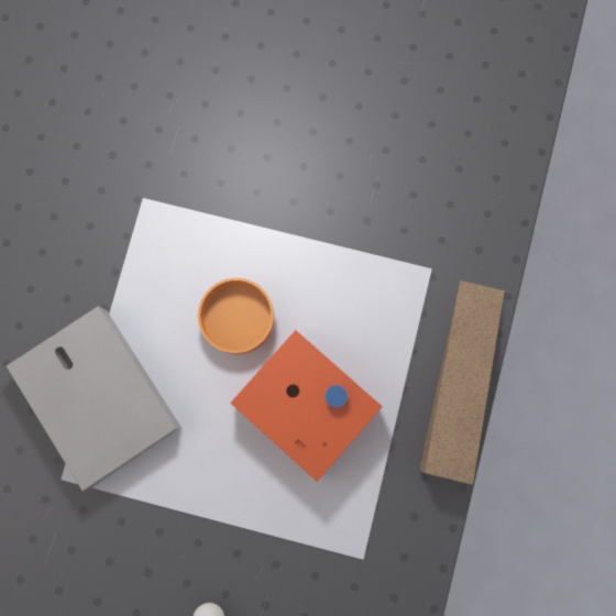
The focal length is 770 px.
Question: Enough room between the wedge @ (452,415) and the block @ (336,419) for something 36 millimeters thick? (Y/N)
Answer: Y

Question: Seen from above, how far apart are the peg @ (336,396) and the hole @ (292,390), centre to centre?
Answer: roughly 43 millimeters

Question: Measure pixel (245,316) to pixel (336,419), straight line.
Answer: roughly 150 millimeters

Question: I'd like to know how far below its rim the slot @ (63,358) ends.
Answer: roughly 16 millimeters

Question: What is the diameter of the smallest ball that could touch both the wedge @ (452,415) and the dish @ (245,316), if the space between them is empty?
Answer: roughly 182 millimeters

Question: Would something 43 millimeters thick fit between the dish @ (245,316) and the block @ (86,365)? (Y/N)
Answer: Y

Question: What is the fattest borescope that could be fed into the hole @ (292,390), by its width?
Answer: roughly 13 millimeters

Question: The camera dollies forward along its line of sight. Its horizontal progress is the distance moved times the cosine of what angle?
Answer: roughly 82 deg

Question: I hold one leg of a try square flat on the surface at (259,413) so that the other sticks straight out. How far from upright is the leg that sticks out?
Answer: roughly 0 deg

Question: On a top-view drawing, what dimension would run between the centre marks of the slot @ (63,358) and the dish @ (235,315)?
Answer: roughly 179 millimeters

